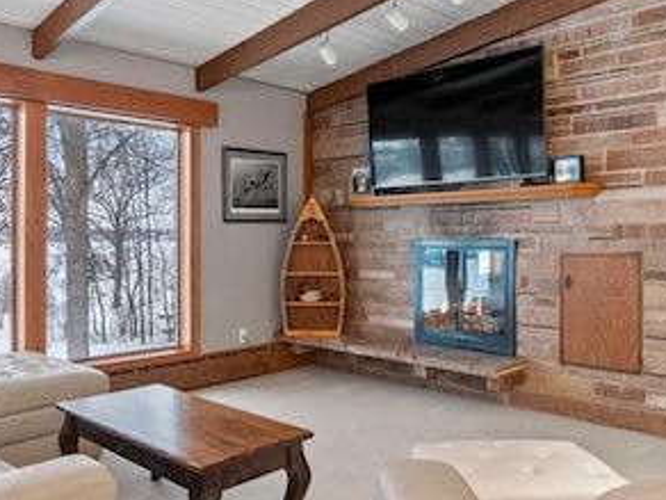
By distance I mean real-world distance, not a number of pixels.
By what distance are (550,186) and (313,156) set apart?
231 cm

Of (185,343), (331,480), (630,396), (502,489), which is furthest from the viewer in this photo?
(185,343)

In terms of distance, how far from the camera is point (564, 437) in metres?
3.84

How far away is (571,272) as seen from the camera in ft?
13.8

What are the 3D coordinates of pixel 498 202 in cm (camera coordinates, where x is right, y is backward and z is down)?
(116, -454, -35)

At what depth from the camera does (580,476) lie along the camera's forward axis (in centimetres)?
202

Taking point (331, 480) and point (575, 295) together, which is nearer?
point (331, 480)

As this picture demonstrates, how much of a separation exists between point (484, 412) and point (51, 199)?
3.20 meters

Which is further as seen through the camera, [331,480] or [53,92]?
[53,92]

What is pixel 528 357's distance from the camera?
443cm

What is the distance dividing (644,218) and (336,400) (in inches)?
91.8

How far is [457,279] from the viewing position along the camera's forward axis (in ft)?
15.8

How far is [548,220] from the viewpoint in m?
4.33

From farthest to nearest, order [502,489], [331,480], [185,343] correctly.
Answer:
[185,343], [331,480], [502,489]

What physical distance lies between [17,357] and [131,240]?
4.56 ft

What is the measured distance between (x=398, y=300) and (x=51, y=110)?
2933 millimetres

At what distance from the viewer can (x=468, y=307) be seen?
474 centimetres

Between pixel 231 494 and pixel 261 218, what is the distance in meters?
2.77

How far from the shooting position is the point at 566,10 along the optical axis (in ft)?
13.3

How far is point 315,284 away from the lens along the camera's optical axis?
5.57 meters

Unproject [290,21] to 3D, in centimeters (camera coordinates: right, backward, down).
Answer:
(-28, -412, -150)

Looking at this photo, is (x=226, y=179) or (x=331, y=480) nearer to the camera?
(x=331, y=480)

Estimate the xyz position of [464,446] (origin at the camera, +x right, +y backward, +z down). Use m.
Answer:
(0.46, -2.29, 0.69)
